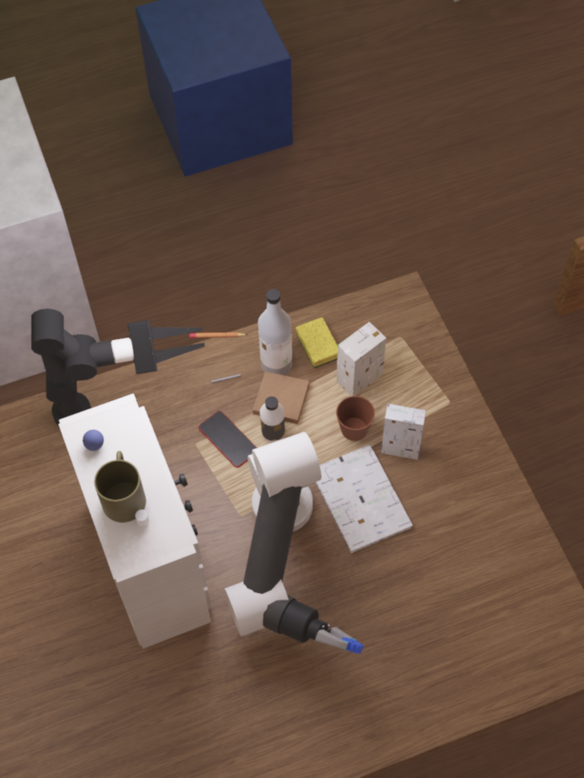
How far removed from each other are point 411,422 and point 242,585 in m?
0.522

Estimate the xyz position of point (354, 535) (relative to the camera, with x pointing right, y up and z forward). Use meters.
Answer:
(0.141, -0.328, 2.748)

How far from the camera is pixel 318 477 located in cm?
250.5

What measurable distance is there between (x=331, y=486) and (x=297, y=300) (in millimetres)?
1423

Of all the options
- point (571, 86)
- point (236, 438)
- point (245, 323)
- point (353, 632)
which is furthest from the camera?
point (571, 86)

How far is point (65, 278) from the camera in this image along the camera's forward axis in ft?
11.915

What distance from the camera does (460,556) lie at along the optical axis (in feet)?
8.970

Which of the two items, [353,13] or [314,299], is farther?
[353,13]

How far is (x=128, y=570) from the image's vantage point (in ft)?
7.549

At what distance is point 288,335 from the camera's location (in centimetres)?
283.5

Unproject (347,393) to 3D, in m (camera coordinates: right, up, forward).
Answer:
(0.134, -0.010, 2.942)

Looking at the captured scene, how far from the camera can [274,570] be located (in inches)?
99.22

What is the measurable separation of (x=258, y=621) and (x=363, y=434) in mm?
550

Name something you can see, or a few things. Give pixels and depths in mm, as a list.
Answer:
- box [403, 431]: 2749 mm
- bottle [275, 336]: 2808 mm

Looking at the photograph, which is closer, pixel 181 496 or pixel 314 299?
pixel 181 496

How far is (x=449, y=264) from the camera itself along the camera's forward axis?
419.4cm

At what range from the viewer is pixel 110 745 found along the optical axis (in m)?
2.539

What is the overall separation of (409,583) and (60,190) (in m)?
2.296
